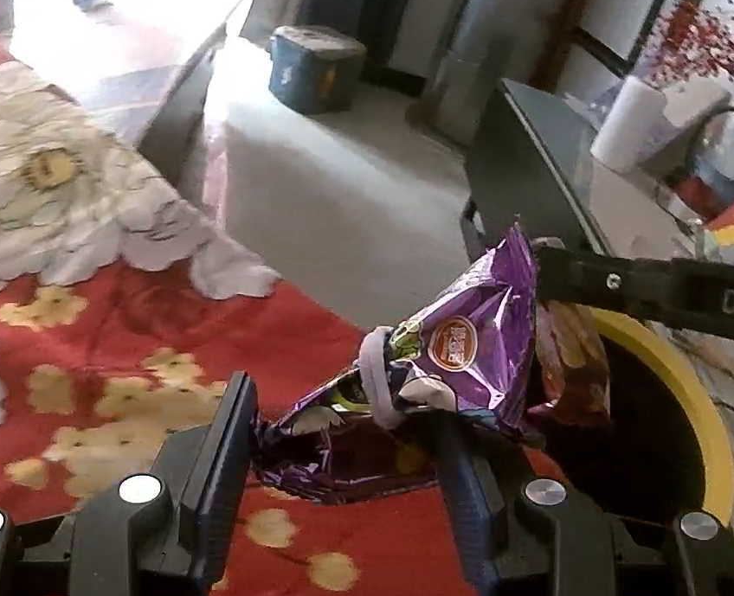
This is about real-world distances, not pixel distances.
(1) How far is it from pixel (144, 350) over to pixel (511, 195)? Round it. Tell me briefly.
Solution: Close to 101 centimetres.
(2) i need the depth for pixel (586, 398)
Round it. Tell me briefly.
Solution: About 18 centimetres from the camera.
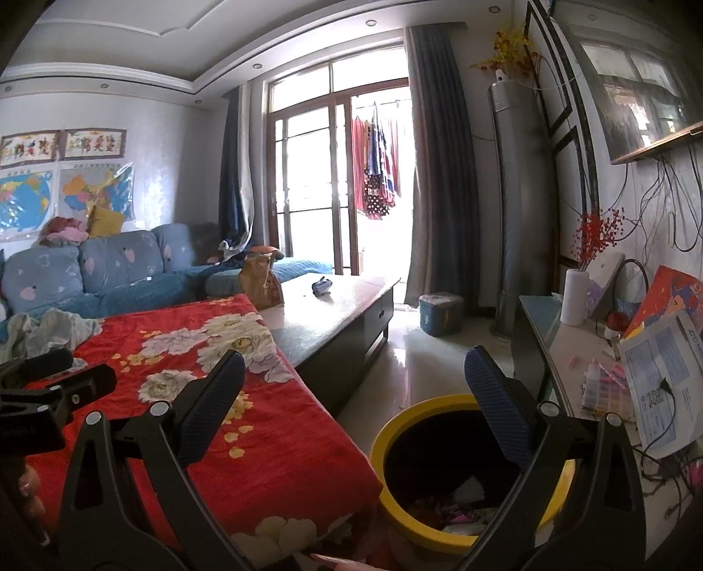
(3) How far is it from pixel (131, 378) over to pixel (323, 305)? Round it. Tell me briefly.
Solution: Close to 95 centimetres.
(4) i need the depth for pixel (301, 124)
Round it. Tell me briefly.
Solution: About 263 centimetres from the camera.
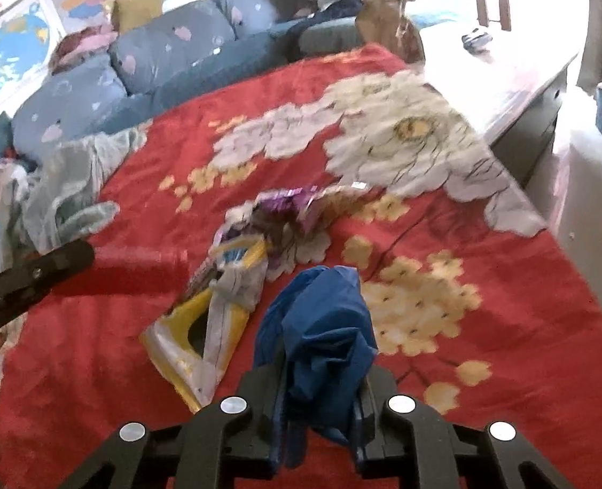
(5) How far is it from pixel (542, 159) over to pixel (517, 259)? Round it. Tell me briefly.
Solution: Close to 127 centimetres.
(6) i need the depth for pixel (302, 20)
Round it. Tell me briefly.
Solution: About 189 centimetres from the camera.
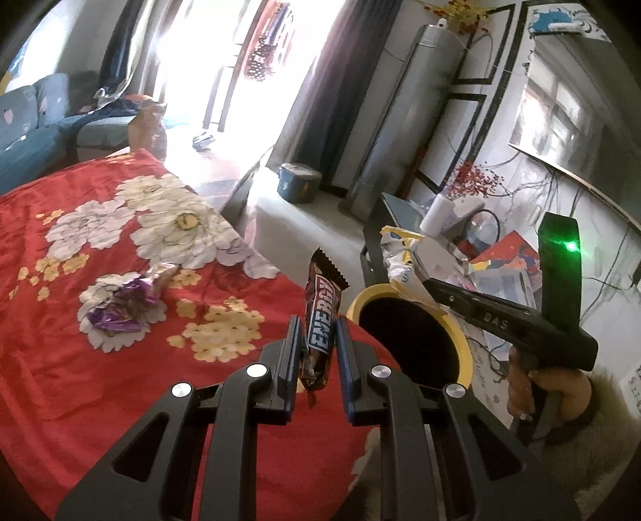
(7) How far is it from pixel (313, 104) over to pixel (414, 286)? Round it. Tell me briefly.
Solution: Close to 193 centimetres.
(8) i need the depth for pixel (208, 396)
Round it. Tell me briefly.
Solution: About 7 centimetres from the camera.
